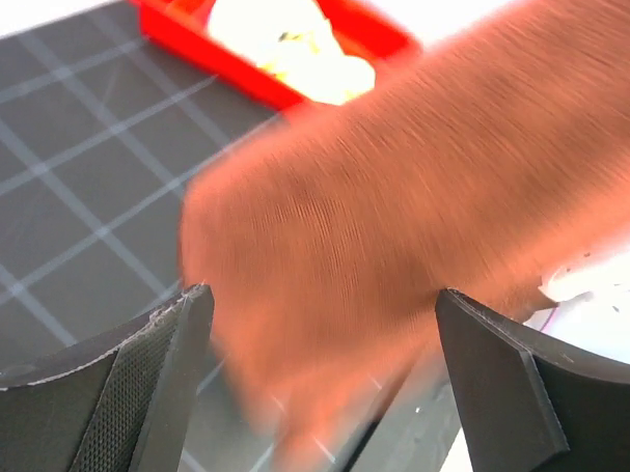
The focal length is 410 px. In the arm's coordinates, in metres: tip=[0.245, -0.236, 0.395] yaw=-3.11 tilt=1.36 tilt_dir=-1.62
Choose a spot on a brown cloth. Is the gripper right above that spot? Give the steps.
Brown cloth: pixel (509, 150)
Spot straight below the gripper: (316, 298)
Error right in the image ≈ 0.047 m
Error up in the image ≈ 0.038 m
Image right, in the arm's axes = (cos(yaw), sin(yaw)) = (cos(-3.11), sin(-3.11)) = (-1.000, -0.032)
Image up, in the arm's axes = (-sin(yaw), cos(yaw)) = (0.032, -1.000)
Move = error right * image right + error up * image up = 0.047 * (-1.000, -0.032) + 0.038 * (0.032, -1.000) = (-0.046, -0.040) m
Target = tip + move = (0.245, -0.236) + (-0.046, -0.040) = (0.199, -0.276) m
Distance to move = sqrt((-0.046)^2 + (-0.040)^2) = 0.061 m
Lined up (within 0.02 m)? 0.061 >= 0.02, so no
